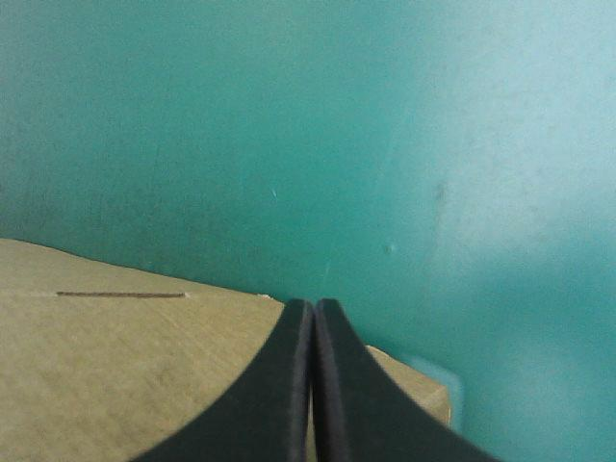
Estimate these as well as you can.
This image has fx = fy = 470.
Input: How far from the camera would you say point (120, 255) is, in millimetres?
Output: 340 millimetres or so.
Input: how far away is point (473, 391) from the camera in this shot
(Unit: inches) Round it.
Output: 9 inches.
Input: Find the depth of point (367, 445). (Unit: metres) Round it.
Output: About 0.06 metres from the camera.
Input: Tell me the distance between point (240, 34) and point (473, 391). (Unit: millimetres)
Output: I'd say 234 millimetres.
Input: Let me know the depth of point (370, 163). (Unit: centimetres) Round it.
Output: It's about 25 centimetres away.
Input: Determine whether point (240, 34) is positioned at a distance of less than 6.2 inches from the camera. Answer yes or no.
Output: No
